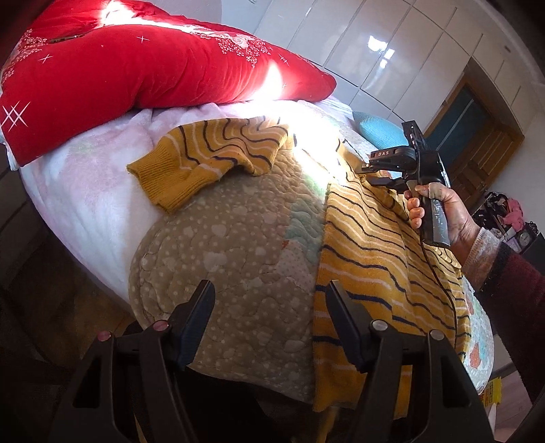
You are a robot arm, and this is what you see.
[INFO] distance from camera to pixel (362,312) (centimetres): 8.2
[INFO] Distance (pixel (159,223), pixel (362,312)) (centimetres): 15.6
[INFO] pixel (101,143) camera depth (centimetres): 16.8
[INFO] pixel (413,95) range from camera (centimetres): 150.9
